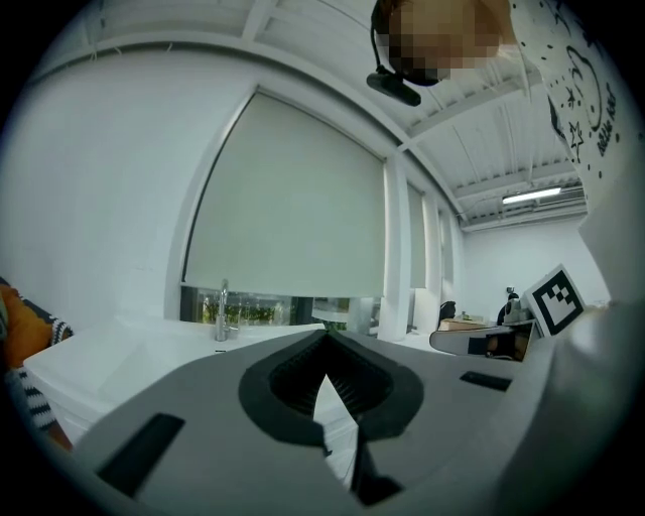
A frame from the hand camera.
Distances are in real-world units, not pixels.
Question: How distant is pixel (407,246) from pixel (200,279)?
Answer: roughly 164.3 cm

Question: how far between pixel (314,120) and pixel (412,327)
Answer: roughly 272.1 cm

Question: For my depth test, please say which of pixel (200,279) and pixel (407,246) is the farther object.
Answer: pixel (407,246)

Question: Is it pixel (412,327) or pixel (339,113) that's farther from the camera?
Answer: pixel (412,327)

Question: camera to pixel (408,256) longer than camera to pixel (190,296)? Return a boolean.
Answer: true

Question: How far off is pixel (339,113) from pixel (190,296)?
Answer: roughly 182.5 cm

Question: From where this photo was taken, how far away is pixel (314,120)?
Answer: roughly 110.7 cm

